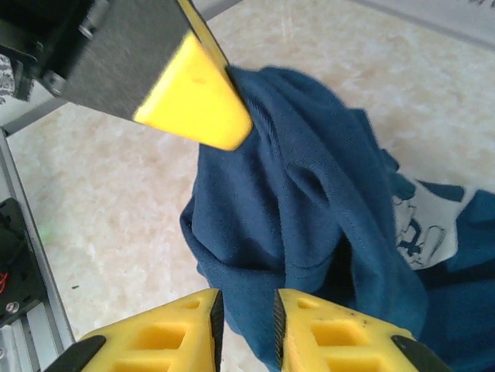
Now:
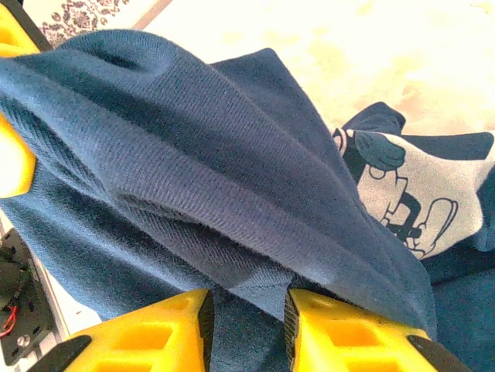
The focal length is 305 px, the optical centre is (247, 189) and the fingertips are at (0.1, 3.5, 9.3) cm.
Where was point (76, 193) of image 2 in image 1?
[257, 159]
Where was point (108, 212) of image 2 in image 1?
[262, 179]
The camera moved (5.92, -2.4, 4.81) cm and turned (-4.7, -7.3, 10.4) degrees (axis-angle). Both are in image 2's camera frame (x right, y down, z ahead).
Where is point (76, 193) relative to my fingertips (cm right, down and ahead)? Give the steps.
In image 1: (257, 159)
Lens distortion: small
Without the rotation = (257, 159) rotated by (4.7, 7.3, -10.4) degrees = (288, 128)
Disparity in x = 288 − 76 = 212 px
Pixels from centre = 288 − 247 = 41 px
Depth = (focal length × move right − pixels from centre × move ahead) ÷ disparity = (305 × 5.92 − 41 × 4.81) ÷ 212 = (1805.6 − 197.21) ÷ 212 = 1608.39 ÷ 212 = 7.6 cm
Right of the camera = (x − centre x) × depth ÷ focal length = (76 − 247) × 7.6 ÷ 305 = -4.3 cm
Down from the camera = (y − centre y) × depth ÷ focal length = (193 − 189) × 7.6 ÷ 305 = 0.1 cm
Offset = (right, down, depth) − fingertips = (-4.3, 0.1, 7.6) − (0.1, 3.5, 9.3) = (-4.4, -3.4, -1.7) cm
Between the fingers? no
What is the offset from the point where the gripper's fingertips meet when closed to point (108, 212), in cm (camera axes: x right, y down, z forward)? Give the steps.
In image 1: (262, 179)
Lens distortion: small
Without the rotation = (262, 179) rotated by (4.7, 7.3, -10.4) degrees = (297, 147)
Disparity in x = 297 − 108 = 189 px
Pixels from centre = 297 − 247 = 50 px
Depth = (focal length × move right − pixels from centre × move ahead) ÷ disparity = (305 × 5.92 − 50 × 4.81) ÷ 189 = (1805.6 − 240.5) ÷ 189 = 1565.1 ÷ 189 = 8.3 cm
Right of the camera = (x − centre x) × depth ÷ focal length = (108 − 247) × 8.3 ÷ 305 = -3.8 cm
Down from the camera = (y − centre y) × depth ÷ focal length = (212 − 189) × 8.3 ÷ 305 = 0.6 cm
Offset = (right, down, depth) − fingertips = (-3.8, 0.6, 8.3) − (0.1, 3.5, 9.3) = (-3.9, -2.9, -1.0) cm
Between the fingers? no
